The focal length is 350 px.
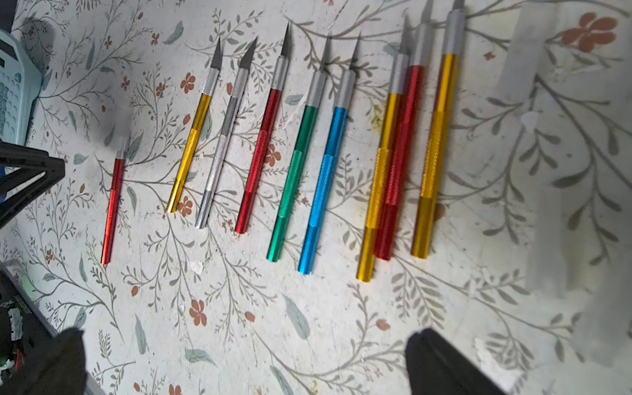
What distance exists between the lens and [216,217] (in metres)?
0.25

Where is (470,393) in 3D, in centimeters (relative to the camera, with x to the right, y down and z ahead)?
(2.9, 3.6, 8.3)

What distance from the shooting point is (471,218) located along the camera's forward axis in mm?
181

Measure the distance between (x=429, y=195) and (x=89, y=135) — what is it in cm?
33.7

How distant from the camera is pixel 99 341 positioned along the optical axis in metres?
0.31

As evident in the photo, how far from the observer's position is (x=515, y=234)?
174 mm

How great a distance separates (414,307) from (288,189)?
88 mm

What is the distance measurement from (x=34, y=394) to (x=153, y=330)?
0.757ft

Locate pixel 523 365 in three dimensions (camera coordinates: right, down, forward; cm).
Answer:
(8.3, 6.3, 17.4)

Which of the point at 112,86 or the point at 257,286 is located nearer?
the point at 257,286

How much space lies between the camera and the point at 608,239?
0.16 metres

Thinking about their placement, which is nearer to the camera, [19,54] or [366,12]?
[366,12]

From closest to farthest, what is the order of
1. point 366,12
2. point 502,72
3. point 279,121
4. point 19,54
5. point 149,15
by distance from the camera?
point 502,72
point 366,12
point 279,121
point 149,15
point 19,54

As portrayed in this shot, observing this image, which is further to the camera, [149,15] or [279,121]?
[149,15]

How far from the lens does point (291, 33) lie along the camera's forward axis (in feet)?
0.74

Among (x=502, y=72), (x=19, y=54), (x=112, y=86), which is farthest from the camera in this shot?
(x=19, y=54)

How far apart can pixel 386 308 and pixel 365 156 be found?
7.5cm

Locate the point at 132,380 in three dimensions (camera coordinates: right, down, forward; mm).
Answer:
(-154, 141, 289)

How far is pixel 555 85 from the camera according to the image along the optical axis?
16.7cm

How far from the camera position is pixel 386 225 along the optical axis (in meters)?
0.19

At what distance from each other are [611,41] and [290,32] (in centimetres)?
15.7

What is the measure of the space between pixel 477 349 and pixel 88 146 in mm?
364

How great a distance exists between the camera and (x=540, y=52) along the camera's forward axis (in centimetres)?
16.6
